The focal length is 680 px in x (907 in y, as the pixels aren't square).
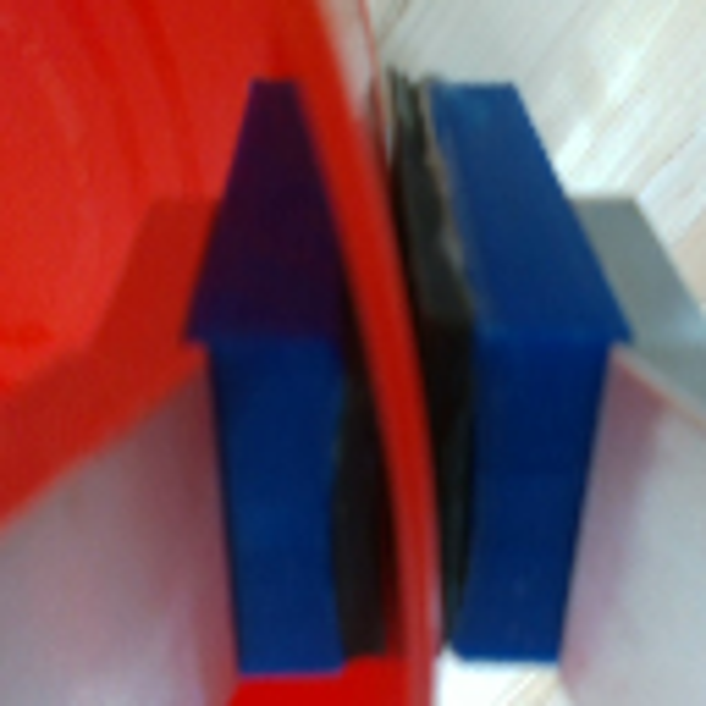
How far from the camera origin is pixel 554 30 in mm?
323

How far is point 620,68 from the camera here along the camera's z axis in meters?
0.336

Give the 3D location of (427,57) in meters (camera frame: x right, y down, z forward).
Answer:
(0.034, -0.103, 0.320)

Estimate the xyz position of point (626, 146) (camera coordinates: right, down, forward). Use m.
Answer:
(0.138, -0.078, 0.348)

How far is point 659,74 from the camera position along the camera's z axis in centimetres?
33.9

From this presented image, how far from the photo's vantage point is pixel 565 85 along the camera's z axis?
13.09 inches

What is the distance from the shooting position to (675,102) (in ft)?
1.131

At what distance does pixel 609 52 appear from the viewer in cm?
33.2

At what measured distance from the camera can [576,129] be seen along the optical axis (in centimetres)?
34.0

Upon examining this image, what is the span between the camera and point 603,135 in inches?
13.52

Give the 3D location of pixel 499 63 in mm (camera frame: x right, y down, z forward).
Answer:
(69, -102, 326)

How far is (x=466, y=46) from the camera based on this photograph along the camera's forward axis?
1.053 ft
